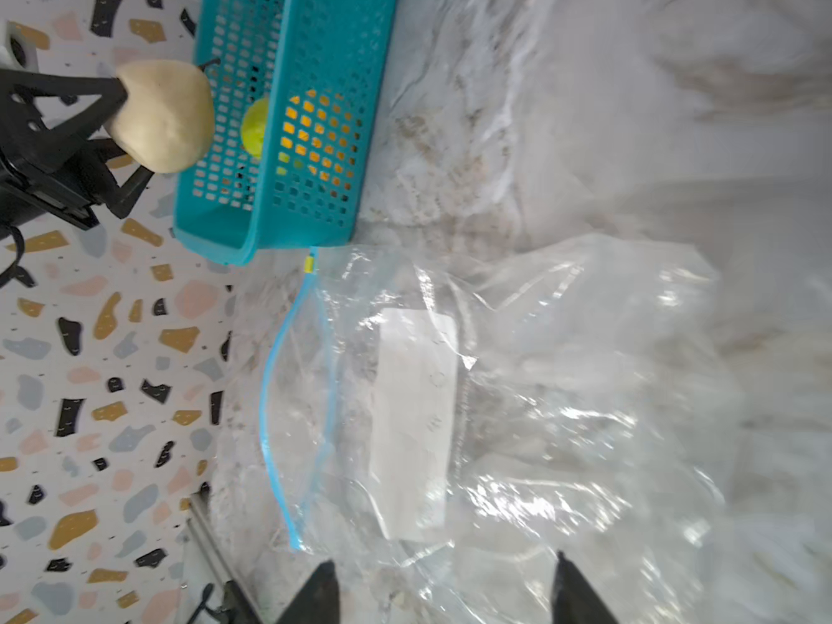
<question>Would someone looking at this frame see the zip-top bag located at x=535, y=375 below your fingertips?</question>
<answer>no</answer>
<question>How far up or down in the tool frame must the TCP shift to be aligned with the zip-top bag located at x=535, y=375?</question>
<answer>down by 4.3 centimetres</answer>
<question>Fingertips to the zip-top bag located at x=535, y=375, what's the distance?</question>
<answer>17.5 centimetres</answer>
